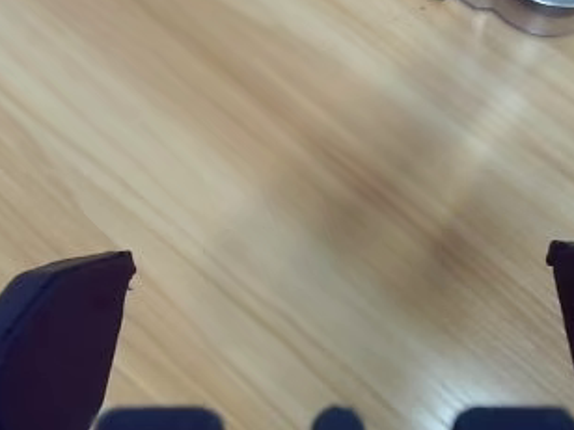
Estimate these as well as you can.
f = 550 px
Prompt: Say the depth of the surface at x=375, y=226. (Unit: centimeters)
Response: 26.8 centimetres

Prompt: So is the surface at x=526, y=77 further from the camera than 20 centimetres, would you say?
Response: yes

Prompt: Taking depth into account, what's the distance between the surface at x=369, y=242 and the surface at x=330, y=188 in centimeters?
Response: 3.3 centimetres

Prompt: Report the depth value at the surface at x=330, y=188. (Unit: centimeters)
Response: 27.6 centimetres

